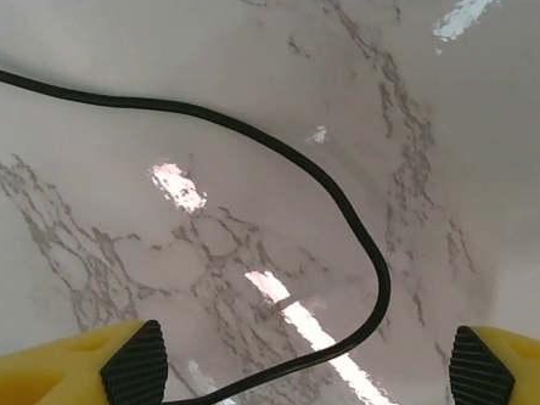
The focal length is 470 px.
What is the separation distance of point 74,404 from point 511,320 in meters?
0.102

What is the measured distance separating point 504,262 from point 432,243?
18mm

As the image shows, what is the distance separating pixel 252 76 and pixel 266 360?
0.255 ft

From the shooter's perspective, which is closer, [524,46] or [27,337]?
[524,46]

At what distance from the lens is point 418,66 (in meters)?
0.105

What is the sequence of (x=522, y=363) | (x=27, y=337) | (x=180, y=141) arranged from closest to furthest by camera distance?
(x=522, y=363) < (x=180, y=141) < (x=27, y=337)

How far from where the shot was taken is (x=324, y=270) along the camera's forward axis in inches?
4.85

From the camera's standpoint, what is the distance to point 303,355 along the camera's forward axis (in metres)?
0.129

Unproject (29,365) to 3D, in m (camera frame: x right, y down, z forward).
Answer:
(-0.037, 0.025, 0.076)

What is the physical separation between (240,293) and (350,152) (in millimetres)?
49

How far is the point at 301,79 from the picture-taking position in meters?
0.111

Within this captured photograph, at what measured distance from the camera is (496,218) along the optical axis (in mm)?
111

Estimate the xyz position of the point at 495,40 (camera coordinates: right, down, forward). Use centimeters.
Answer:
(5.0, -3.6, 10.0)

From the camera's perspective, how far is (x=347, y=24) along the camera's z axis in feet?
0.347

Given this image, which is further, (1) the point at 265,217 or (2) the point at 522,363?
(1) the point at 265,217

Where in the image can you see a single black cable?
(287, 153)

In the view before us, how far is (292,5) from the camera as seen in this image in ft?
0.351

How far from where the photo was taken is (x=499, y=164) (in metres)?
0.107
